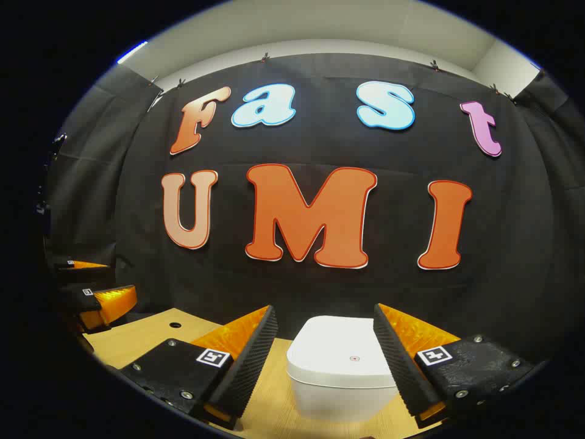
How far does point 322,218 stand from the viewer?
20.12 inches

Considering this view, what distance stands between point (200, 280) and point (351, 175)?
0.64 meters

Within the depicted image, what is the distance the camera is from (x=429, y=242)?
1.446 feet

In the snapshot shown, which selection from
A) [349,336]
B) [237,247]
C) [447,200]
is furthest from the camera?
[237,247]

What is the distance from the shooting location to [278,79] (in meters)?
0.54

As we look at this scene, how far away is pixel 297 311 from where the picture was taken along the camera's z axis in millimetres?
549

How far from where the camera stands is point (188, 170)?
0.62 meters

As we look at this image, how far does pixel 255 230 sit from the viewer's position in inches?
22.08

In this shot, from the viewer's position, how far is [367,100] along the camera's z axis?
471 mm

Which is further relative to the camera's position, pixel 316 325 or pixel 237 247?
pixel 237 247

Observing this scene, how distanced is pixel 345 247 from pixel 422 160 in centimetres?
36.2

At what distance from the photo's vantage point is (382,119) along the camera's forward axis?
1.524 ft

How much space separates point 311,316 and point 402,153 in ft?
2.01

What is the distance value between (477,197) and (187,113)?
1139mm

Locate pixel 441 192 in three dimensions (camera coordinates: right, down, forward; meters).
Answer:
(0.412, -0.090, 0.426)

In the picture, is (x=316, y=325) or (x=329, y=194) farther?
(x=329, y=194)

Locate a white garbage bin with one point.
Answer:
(346, 365)

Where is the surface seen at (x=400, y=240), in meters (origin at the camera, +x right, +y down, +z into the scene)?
(0.287, 0.064, 0.465)
